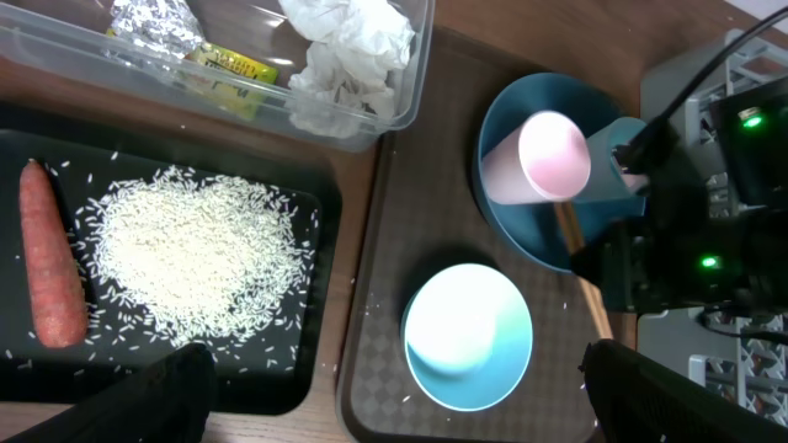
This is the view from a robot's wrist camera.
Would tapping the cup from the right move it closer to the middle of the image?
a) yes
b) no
a
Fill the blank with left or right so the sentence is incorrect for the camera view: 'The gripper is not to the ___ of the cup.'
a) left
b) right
a
